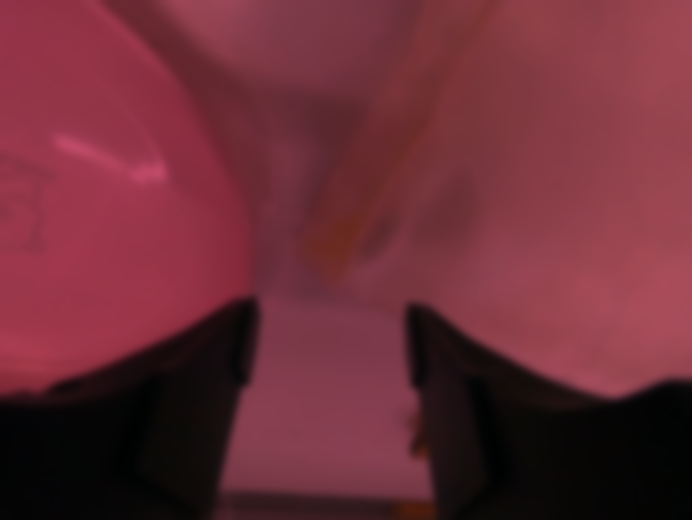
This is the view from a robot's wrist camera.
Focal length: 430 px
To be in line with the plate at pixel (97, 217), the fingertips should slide 95 mm to the left.
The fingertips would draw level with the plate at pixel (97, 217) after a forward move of 40 mm.
